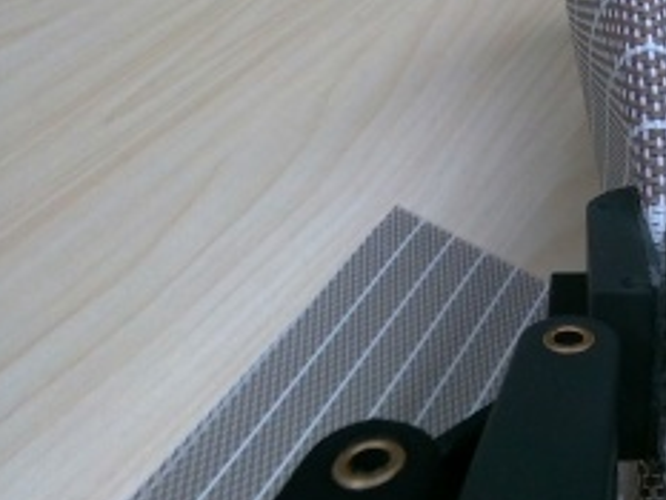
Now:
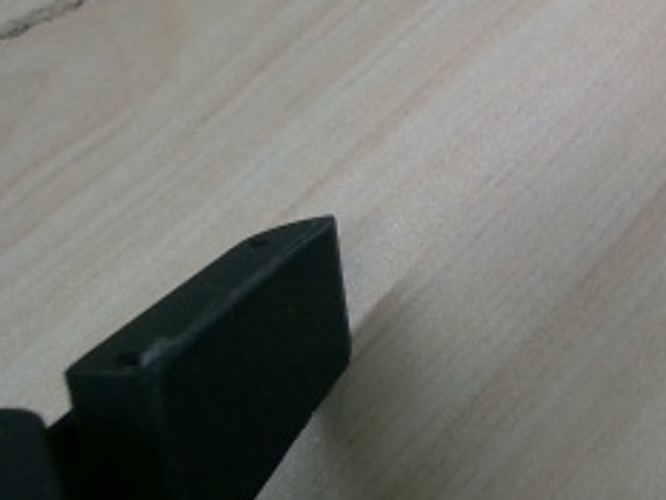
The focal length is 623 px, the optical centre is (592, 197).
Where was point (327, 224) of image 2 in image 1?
on the gripper
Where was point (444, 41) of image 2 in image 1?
out of view
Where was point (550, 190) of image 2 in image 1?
out of view
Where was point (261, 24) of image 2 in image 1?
out of view
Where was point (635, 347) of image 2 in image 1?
out of view
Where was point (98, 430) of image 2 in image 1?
on the gripper
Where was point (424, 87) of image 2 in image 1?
out of view
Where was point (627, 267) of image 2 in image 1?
out of view
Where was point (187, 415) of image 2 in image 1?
on the gripper
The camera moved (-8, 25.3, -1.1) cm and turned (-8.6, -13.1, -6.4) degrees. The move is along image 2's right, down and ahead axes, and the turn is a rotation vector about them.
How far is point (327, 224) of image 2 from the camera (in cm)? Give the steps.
In image 1: it moves with the camera, so can't triangulate
Estimated depth ≈ 8.0 cm
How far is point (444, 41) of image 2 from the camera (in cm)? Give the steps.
In image 1: out of view, so can't triangulate
Estimated depth ≈ 12.4 cm
